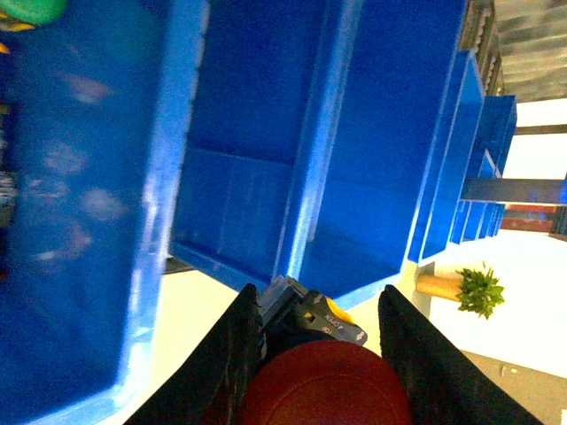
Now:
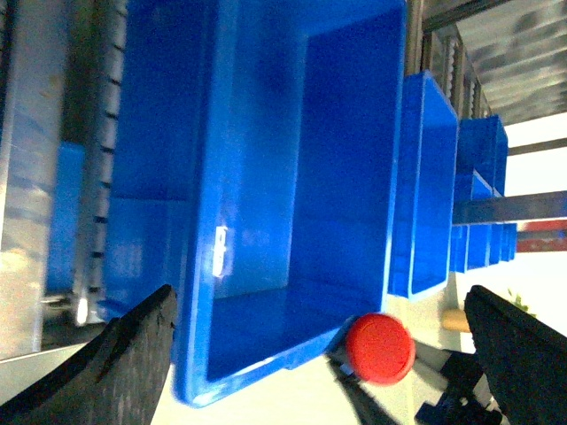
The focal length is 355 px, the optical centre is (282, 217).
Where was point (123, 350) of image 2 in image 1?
on the gripper
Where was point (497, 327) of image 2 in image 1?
on the gripper
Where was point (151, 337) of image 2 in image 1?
on the gripper
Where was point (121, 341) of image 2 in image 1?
on the gripper
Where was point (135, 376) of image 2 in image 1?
on the gripper
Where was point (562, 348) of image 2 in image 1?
on the gripper
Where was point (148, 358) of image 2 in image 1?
on the gripper
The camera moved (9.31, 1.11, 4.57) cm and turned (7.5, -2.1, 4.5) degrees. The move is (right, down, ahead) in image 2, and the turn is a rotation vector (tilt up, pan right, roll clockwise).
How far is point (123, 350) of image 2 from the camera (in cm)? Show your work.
Match in image 1: it moves with the camera, so can't triangulate
Estimated depth ≈ 7.2 cm
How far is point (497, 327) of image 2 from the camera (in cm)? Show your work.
Match in image 1: it moves with the camera, so can't triangulate
Estimated depth ≈ 8.4 cm
